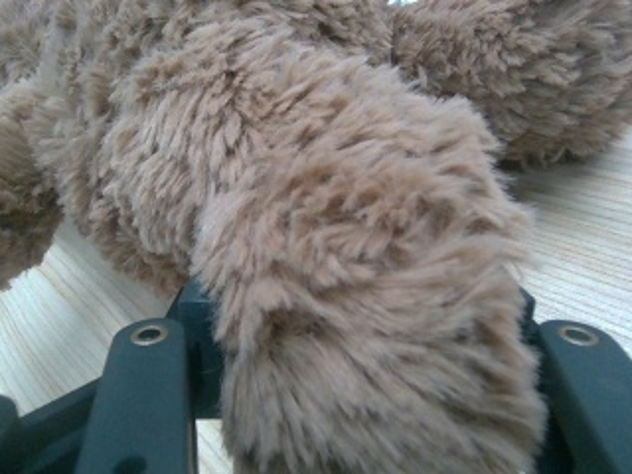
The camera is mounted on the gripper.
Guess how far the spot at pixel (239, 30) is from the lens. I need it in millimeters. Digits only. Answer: 87
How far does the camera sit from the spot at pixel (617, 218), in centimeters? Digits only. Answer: 14.1
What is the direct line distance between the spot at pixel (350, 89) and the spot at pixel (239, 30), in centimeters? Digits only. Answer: 2.8
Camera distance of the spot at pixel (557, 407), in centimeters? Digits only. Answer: 6.3
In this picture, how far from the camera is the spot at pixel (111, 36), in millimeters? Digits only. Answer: 96
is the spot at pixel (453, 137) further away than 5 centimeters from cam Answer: yes
